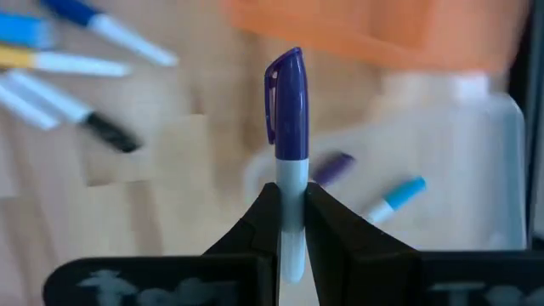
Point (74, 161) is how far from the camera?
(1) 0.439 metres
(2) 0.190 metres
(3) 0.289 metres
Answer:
(2) 0.190 metres
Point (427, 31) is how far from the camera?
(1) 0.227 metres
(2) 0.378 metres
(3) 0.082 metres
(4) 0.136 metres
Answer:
(1) 0.227 metres
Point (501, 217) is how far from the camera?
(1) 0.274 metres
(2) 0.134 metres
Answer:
(1) 0.274 metres
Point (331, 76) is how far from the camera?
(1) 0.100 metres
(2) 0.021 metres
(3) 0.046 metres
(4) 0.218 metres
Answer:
(4) 0.218 metres
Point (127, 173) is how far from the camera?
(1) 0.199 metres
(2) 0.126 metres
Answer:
(1) 0.199 metres
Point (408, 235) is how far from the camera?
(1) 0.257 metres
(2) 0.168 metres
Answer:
(1) 0.257 metres
